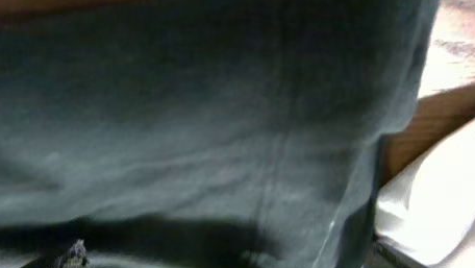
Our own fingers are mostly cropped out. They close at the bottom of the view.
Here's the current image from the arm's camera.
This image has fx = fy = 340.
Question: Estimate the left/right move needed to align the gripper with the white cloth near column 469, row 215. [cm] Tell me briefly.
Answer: Best guess: 8.1 cm to the right.

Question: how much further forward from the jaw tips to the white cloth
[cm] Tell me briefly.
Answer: 1.9 cm more.

